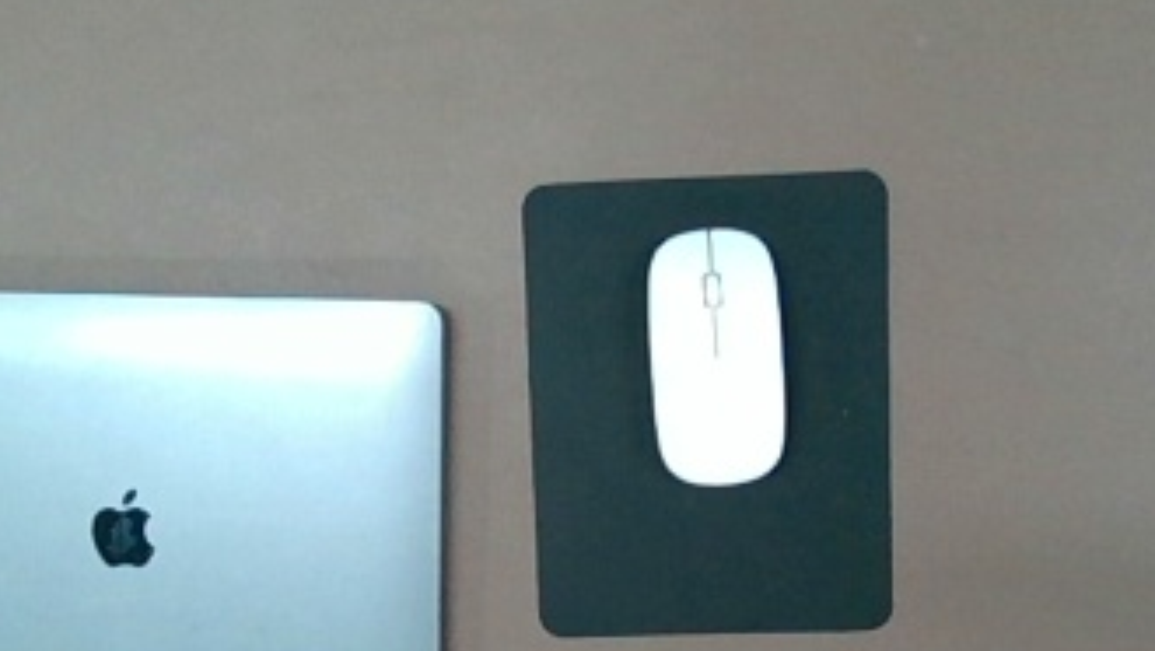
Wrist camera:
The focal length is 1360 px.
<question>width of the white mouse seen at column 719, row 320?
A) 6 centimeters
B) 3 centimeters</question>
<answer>A)</answer>
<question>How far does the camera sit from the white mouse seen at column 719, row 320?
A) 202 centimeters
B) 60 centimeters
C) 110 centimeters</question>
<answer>B)</answer>
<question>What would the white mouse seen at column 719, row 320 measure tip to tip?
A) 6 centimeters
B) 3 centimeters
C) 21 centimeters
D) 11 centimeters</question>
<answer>D)</answer>
